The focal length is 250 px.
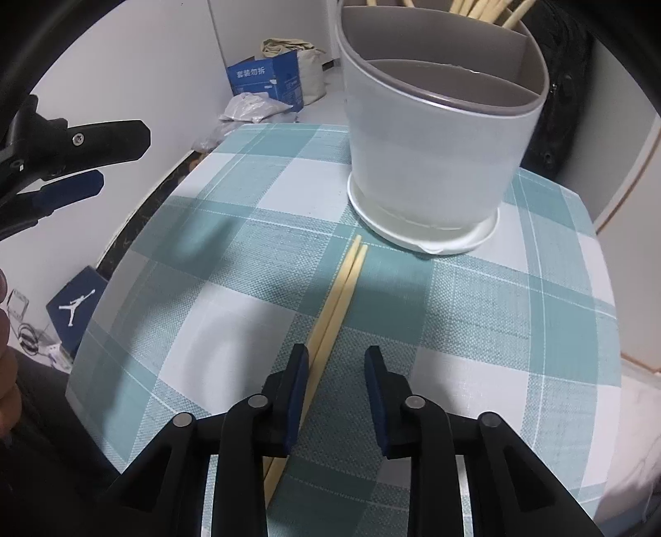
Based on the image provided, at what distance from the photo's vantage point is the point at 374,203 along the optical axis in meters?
0.15

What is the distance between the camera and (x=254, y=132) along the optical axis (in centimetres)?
25.9

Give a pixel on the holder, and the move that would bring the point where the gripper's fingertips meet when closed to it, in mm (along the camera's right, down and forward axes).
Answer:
(434,136), offset (39, -99, -42)

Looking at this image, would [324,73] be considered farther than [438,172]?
Yes

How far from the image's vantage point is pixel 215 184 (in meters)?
0.21

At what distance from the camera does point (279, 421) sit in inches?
2.69

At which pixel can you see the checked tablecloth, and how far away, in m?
(475, 313), 0.135 m

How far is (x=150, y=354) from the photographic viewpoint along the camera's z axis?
132 mm

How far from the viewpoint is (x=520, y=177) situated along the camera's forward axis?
7.83 inches

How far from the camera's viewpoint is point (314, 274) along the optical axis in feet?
0.51

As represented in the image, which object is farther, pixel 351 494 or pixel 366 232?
pixel 366 232

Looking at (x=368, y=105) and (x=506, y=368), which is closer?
(x=368, y=105)

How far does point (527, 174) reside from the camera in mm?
201

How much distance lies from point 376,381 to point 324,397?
42mm

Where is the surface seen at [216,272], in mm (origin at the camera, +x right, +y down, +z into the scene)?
(-83, -9, 160)

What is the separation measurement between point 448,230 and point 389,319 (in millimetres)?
67

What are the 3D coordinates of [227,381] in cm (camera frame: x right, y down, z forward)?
(-6.1, 5.2, 12.5)

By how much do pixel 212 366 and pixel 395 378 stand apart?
102 mm

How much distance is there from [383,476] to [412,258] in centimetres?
12.8
